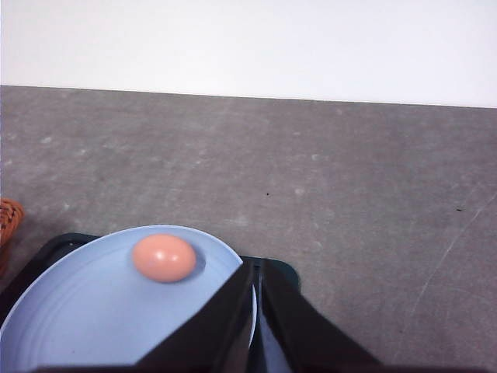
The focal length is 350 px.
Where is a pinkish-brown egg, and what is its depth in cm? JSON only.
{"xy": [164, 259], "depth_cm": 31.0}
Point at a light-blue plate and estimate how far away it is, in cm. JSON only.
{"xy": [86, 311], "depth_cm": 30.7}
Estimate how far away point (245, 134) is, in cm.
57.7
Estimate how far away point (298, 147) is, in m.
0.542
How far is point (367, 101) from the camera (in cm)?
66.2
